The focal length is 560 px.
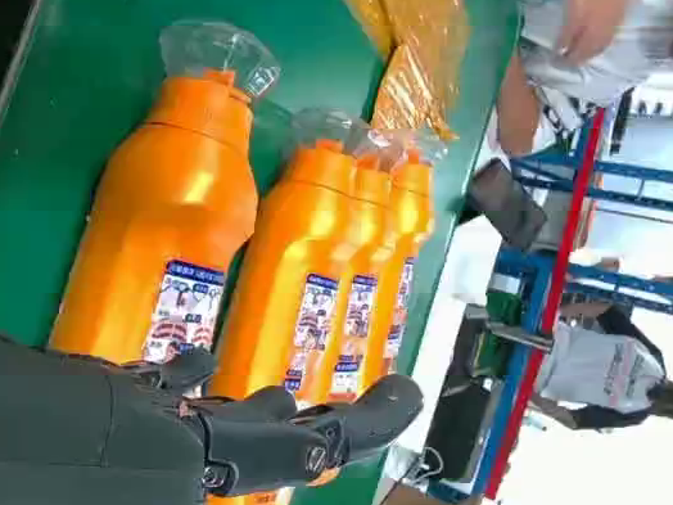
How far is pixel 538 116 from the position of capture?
104.6cm

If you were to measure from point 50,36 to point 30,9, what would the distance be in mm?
13

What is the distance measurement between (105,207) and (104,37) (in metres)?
0.077

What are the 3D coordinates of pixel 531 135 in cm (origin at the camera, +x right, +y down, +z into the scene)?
(35.9, -21.8, 107.0)

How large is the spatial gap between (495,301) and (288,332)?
1.978m

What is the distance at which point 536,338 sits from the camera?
204.8 centimetres

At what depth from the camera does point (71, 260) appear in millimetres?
253

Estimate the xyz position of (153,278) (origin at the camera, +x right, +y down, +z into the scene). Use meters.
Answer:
(-0.084, 0.012, 0.249)

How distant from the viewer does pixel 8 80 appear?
0.208 meters

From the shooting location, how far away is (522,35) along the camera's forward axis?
3.073 feet

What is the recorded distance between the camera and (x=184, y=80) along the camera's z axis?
0.846 feet

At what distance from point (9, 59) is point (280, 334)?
9.13 inches

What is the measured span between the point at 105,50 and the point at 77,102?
0.028 meters

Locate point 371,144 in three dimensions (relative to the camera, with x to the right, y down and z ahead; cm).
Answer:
(2.5, -8.0, 42.0)

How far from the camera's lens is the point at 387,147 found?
0.436 meters

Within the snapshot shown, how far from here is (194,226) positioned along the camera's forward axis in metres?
0.253

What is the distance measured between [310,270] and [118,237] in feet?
0.544

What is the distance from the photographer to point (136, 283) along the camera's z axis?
9.65 inches
